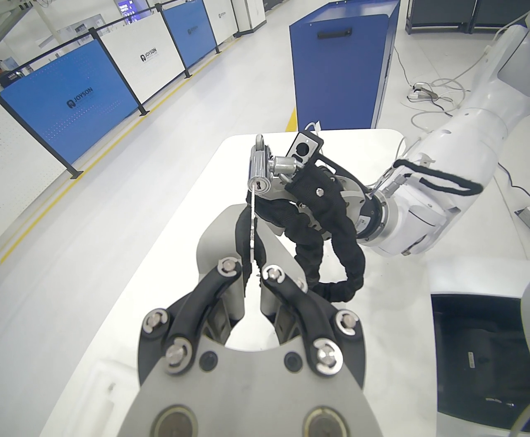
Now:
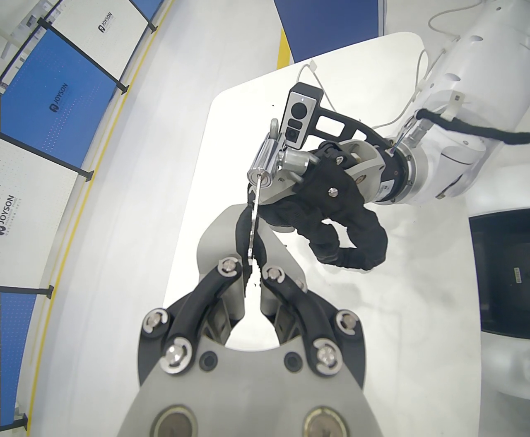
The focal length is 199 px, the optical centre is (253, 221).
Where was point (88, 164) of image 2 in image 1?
[80, 164]
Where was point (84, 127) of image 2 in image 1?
[92, 130]
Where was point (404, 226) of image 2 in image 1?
[373, 278]
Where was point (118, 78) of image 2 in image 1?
[142, 102]
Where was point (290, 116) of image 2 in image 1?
[294, 152]
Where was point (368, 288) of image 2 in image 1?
hidden
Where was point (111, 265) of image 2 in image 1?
[60, 269]
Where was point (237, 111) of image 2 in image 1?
[243, 153]
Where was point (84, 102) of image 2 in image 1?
[101, 110]
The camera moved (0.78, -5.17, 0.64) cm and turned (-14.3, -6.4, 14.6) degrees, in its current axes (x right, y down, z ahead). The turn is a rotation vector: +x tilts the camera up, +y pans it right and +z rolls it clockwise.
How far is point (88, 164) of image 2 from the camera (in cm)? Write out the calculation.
Match in image 1: (80, 164)
Lens distortion: too large to triangulate
Depth ≈ 240.0 cm
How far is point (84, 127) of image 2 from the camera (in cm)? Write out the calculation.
Match in image 1: (92, 130)
Lens distortion: too large to triangulate
Depth ≈ 234.2 cm
